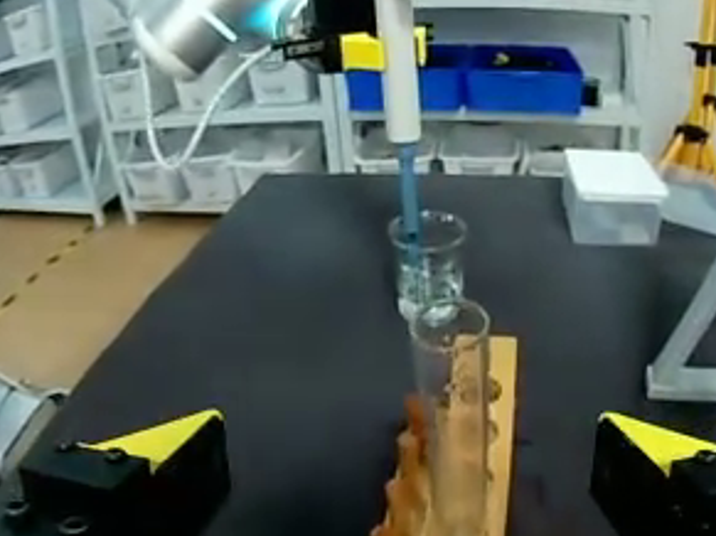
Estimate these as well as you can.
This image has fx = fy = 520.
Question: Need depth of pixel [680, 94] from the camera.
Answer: Estimated at 1932 mm.

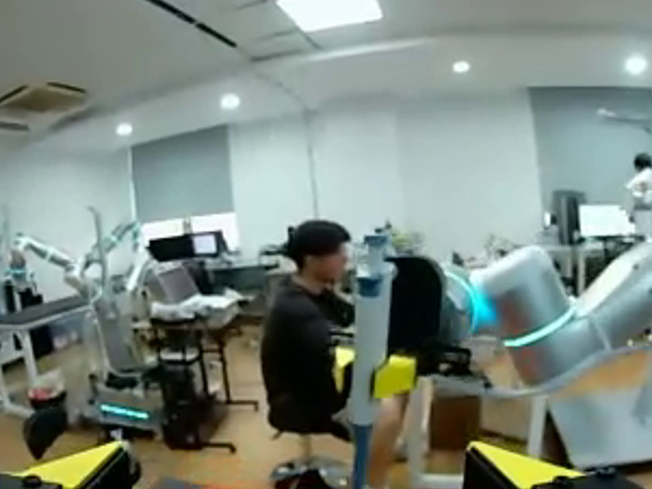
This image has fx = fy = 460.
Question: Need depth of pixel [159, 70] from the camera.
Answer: Estimated at 3579 mm.

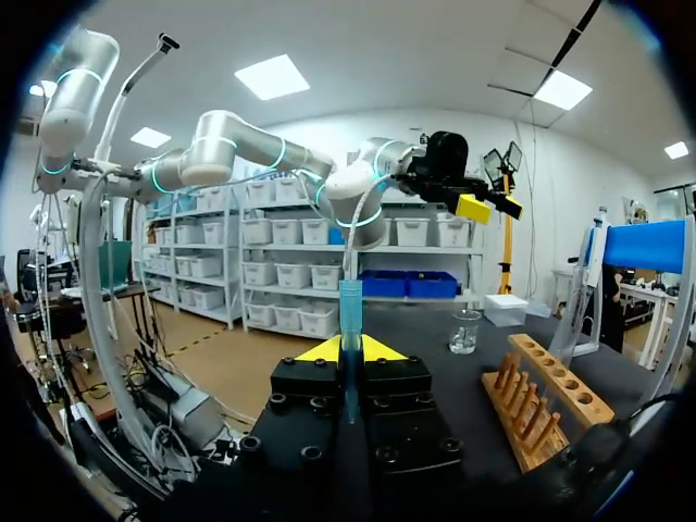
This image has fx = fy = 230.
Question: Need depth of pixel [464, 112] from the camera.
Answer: Estimated at 2162 mm.

